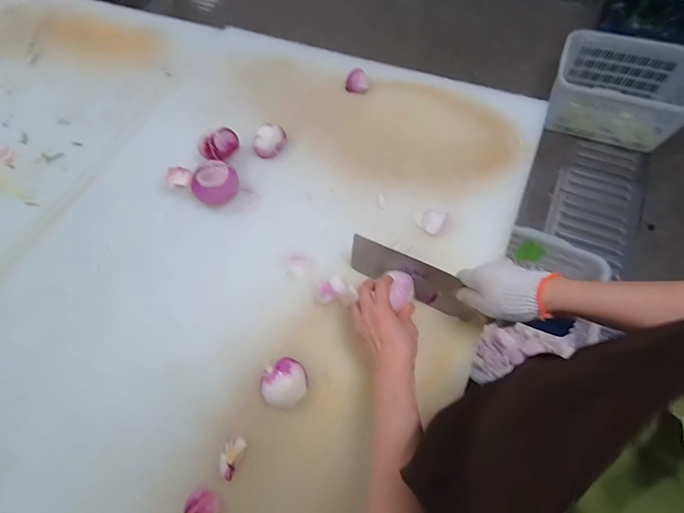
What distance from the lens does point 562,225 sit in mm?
1451

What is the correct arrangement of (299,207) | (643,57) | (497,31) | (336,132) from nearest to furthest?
(299,207) → (336,132) → (643,57) → (497,31)

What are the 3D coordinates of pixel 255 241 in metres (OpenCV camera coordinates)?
(-0.150, -0.026, 0.608)

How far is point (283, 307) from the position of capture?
0.56 m

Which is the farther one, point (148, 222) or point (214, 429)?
point (148, 222)

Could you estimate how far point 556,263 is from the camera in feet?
3.17

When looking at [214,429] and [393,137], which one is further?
[393,137]

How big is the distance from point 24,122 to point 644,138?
7.013 ft

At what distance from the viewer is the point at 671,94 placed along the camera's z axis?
1.57 metres

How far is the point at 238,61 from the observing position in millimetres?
806

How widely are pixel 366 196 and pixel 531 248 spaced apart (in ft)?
1.94

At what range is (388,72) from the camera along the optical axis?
0.77 metres

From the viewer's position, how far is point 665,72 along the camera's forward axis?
1538 mm

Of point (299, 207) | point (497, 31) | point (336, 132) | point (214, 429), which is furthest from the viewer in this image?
point (497, 31)

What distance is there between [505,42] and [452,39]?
278 millimetres

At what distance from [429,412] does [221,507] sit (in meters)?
0.30

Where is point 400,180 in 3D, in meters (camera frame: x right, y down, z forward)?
(0.111, -0.144, 0.664)

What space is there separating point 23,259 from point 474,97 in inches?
35.39

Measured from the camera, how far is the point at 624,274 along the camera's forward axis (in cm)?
133.1

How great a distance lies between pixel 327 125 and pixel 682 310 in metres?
0.62

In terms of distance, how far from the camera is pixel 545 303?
401mm

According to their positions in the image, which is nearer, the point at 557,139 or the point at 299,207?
the point at 299,207

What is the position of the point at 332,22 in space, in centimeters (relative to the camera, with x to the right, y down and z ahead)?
(-6.6, -157.5, 235.2)
